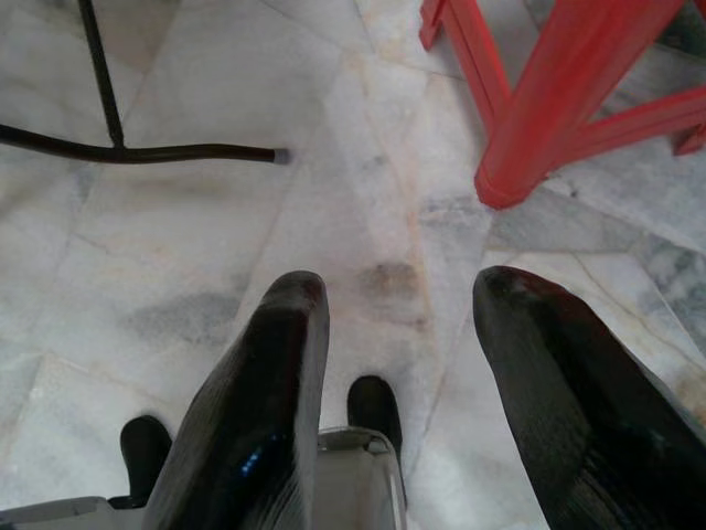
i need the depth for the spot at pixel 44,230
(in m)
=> About 0.748 m
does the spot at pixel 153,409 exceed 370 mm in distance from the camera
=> Yes
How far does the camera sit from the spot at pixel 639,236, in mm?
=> About 667 mm
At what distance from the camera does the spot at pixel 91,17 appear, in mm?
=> About 680 mm
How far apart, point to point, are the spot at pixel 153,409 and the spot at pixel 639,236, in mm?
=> About 770 mm
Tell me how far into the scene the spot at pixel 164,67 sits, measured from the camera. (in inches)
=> About 31.9 in
